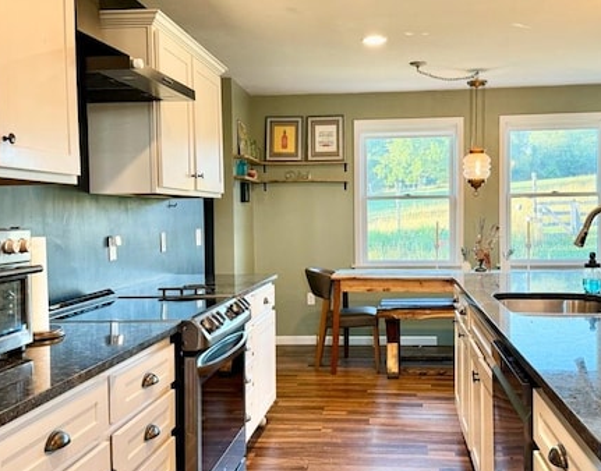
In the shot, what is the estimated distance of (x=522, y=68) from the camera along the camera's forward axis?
221 inches

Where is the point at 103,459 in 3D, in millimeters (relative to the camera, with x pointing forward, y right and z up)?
(1726, -500, -570)

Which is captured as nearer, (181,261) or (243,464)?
(243,464)

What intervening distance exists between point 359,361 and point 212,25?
304 centimetres

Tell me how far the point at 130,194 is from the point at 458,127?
406 cm

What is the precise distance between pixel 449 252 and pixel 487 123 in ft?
4.11

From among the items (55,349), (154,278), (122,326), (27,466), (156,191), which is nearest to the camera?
(27,466)

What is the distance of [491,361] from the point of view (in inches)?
92.8

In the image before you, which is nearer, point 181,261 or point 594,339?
point 594,339

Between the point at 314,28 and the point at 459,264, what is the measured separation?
3.06 m

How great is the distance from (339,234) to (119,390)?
4.93 m

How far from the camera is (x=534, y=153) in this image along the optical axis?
253 inches

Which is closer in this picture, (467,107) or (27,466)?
(27,466)

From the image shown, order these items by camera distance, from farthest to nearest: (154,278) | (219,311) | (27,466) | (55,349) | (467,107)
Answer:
(467,107), (154,278), (219,311), (55,349), (27,466)

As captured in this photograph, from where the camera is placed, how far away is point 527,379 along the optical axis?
65.3 inches

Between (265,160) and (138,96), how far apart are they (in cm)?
359

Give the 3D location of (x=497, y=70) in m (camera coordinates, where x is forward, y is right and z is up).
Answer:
(5.65, 1.60, 1.34)

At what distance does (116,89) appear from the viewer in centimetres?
289

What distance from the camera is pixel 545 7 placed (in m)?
3.95

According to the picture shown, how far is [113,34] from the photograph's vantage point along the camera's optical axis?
3.06 m

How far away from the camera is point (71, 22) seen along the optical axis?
90.0 inches

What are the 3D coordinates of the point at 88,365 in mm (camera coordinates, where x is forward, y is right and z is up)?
(1646, -512, -315)

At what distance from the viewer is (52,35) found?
84.3 inches
